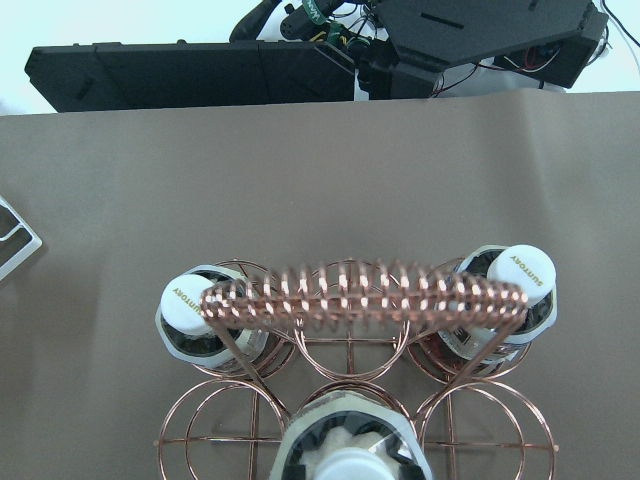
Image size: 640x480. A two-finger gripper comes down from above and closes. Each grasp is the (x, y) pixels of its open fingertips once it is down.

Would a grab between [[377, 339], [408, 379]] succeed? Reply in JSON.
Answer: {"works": true}

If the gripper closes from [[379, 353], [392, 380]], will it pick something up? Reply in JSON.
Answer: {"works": true}

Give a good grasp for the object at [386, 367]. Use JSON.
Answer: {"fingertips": [[381, 347], [404, 370]]}

